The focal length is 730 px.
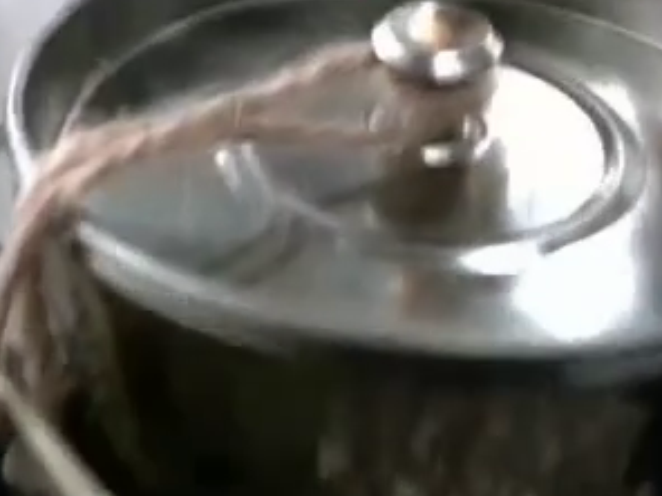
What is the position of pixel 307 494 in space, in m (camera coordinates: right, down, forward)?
(-0.002, 0.023, 0.069)

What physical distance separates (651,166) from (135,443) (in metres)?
0.083

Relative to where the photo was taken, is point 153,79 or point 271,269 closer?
point 271,269

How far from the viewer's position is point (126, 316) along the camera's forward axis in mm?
65

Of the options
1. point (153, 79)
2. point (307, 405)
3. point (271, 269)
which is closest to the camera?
point (307, 405)

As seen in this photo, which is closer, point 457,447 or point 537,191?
point 457,447

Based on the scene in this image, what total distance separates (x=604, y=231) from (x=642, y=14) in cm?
5.6

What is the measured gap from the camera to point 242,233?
0.307 feet

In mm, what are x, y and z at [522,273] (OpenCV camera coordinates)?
(24, 3, 93)

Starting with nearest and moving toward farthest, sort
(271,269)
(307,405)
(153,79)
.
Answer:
(307,405), (271,269), (153,79)

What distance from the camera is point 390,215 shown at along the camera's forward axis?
9.7 centimetres

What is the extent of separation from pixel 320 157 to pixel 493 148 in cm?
2.6

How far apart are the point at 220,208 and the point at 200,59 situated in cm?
4.4

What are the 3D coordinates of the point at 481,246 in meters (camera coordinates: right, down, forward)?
(0.020, 0.000, 0.095)

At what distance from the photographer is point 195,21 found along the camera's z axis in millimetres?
134

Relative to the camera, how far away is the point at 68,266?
67mm

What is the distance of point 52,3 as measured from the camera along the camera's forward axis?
112.33 inches

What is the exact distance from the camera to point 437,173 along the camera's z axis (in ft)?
0.333

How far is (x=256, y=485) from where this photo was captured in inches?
2.76

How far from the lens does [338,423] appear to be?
62 millimetres

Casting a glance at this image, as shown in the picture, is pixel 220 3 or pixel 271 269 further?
pixel 220 3
